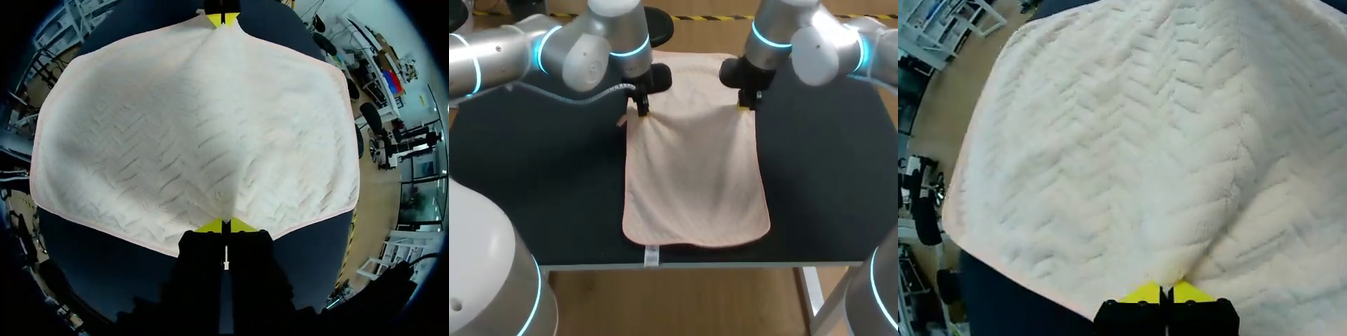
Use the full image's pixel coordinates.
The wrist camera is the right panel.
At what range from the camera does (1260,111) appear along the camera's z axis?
4.58 inches

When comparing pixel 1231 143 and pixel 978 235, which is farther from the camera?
pixel 978 235

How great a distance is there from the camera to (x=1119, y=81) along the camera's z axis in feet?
0.583

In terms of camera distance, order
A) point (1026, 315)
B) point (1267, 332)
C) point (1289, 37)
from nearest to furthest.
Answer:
point (1267, 332)
point (1289, 37)
point (1026, 315)

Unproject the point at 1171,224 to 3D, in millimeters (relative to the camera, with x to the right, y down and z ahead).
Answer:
(26, 30, 117)

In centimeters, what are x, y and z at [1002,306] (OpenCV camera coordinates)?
(-13.7, 14.0, 18.4)

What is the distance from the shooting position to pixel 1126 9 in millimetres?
200

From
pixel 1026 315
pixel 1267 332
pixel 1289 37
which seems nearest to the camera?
pixel 1267 332

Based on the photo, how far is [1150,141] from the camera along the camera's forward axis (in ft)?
0.515

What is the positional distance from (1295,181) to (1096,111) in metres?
0.151

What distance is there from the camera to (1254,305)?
97 mm

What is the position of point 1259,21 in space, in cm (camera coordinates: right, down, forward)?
(10.7, -13.1, 13.7)

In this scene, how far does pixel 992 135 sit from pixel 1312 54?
0.323 meters

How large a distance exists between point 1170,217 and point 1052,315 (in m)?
0.141

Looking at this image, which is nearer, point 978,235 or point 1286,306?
point 1286,306

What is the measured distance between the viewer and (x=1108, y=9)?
8.30 inches

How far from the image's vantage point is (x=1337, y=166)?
0.095 meters

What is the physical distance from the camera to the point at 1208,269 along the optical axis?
111 mm

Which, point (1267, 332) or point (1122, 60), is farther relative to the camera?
point (1122, 60)

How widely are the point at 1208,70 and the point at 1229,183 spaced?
0.257 ft

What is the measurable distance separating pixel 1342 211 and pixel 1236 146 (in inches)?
3.30

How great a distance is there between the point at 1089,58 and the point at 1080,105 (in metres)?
0.052

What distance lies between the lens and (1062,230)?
0.166 metres
